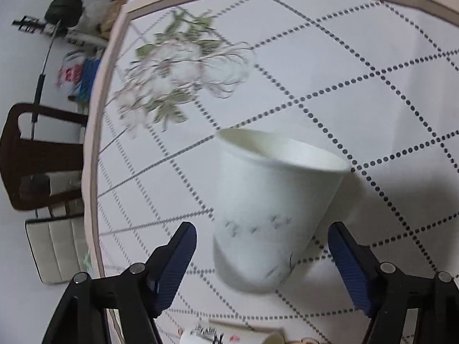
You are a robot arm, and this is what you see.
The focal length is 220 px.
I'd like to know the width of the white cup @ (278,185). Report lengths in meters.
Answer:
0.056
